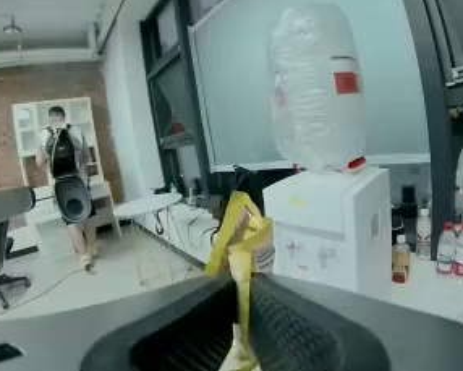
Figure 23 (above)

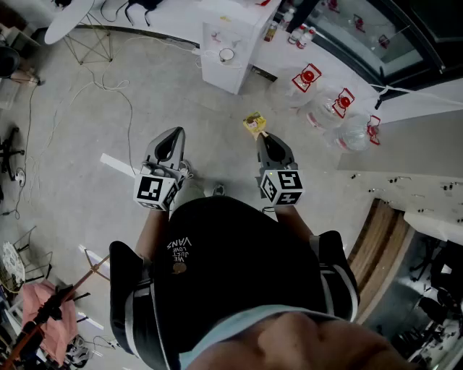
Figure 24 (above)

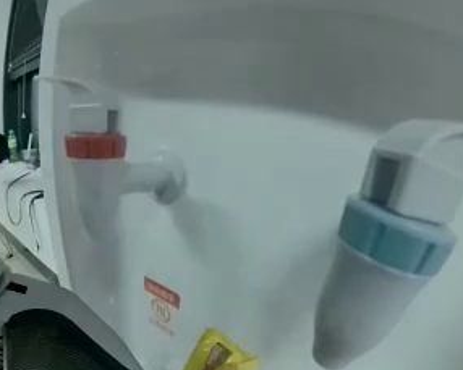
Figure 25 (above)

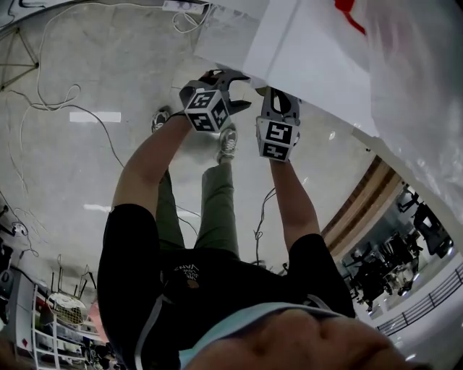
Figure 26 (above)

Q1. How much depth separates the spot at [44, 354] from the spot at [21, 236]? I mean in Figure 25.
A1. About 0.87 m.

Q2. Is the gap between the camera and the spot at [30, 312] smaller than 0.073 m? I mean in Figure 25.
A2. No.

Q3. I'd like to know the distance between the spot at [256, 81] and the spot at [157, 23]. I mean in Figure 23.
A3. About 1.88 m.

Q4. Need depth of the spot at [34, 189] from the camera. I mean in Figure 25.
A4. About 0.99 m.

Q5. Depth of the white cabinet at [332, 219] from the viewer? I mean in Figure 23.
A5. About 0.61 m.

